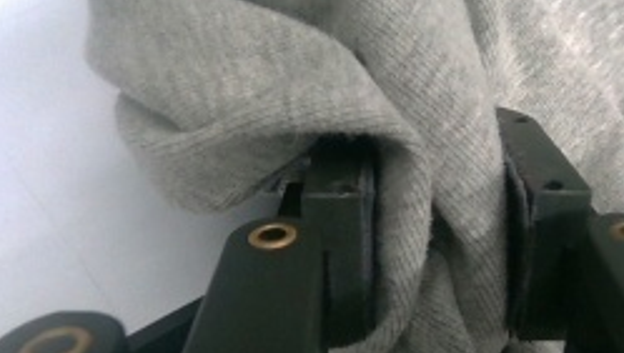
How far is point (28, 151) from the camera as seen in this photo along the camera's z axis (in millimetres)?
117

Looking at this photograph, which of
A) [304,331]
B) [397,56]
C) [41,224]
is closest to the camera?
[304,331]

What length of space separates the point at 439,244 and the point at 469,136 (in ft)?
0.065

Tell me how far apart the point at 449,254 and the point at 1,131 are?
0.090 meters

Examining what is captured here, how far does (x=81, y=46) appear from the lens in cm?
12.3

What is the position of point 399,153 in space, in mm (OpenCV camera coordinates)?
(14, -4, 87)

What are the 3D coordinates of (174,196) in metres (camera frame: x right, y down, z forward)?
(-0.022, 0.003, 0.095)

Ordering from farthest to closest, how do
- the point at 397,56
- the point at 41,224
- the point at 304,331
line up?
the point at 41,224 → the point at 397,56 → the point at 304,331

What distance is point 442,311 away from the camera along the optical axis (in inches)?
3.57

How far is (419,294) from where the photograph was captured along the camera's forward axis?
0.303ft

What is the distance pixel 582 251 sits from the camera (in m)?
0.073

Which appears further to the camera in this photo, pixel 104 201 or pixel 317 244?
pixel 104 201

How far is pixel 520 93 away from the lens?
0.120 metres

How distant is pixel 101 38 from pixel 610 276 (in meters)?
0.089

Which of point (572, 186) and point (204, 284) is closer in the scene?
point (572, 186)

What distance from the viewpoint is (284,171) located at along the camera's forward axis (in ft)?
0.325

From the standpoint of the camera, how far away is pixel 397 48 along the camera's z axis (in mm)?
87

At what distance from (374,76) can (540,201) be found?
1.28 inches

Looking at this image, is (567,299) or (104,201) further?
(104,201)

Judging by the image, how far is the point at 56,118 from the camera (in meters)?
0.119

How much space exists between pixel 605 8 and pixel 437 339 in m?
0.099

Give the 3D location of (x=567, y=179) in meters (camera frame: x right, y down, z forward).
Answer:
(0.039, 0.000, 0.079)

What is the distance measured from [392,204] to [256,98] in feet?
0.088
